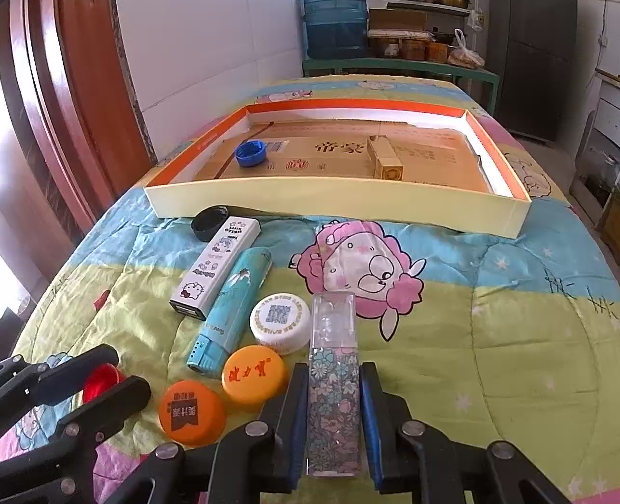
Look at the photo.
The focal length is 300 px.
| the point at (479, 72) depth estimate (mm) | 885 |
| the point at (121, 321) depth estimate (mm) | 160 |
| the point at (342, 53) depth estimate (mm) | 1011 |
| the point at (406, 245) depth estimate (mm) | 175 |
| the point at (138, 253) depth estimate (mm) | 210 |
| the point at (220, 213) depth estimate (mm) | 212 |
